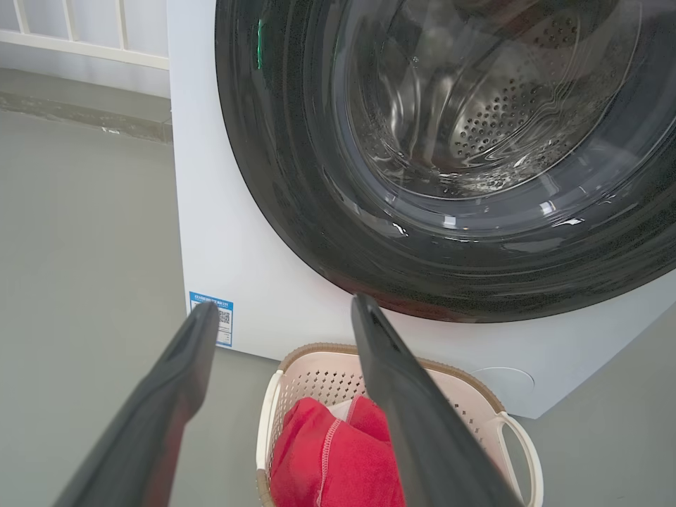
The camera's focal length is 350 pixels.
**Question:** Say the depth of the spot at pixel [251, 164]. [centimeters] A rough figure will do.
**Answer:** 31 cm

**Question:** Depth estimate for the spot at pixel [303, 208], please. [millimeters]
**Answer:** 336 mm

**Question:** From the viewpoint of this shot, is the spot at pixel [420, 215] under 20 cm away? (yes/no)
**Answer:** no

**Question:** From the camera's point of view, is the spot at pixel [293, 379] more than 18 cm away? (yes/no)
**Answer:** yes

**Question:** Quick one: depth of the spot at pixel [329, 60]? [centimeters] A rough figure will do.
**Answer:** 29 cm

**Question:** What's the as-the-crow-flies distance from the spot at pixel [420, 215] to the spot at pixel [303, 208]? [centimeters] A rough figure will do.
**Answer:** 13 cm

